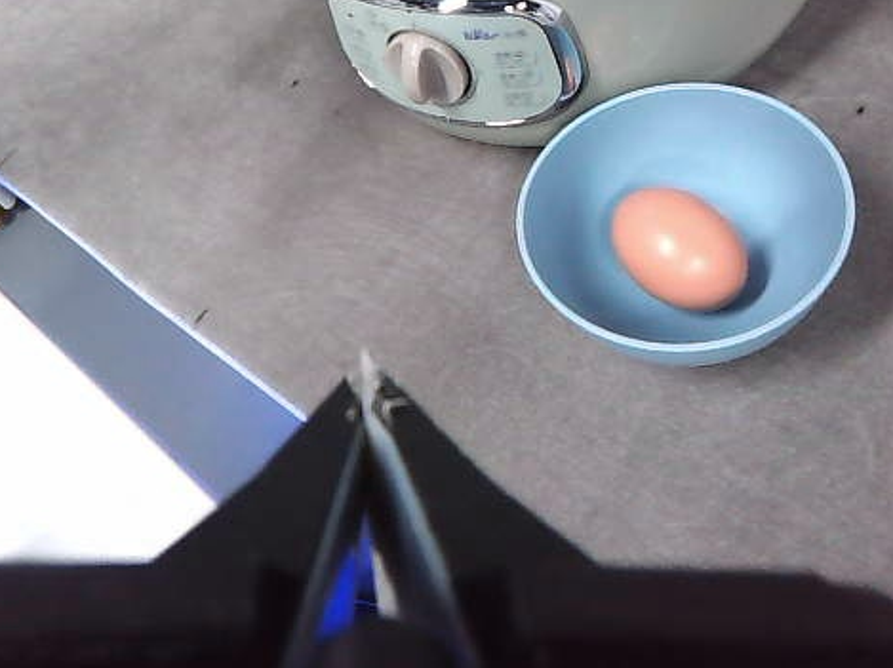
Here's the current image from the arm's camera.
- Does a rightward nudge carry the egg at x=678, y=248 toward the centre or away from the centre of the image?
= away from the centre
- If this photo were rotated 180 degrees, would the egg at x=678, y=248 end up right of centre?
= no
